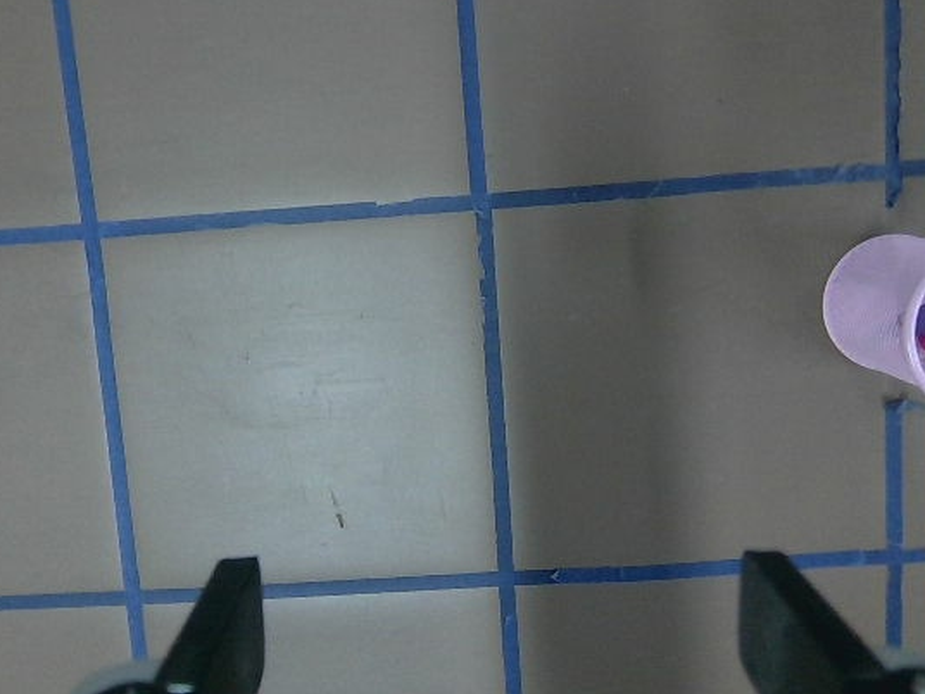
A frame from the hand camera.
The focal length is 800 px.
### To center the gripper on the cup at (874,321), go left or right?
Right.

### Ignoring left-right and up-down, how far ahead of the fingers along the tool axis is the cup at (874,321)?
26 centimetres.

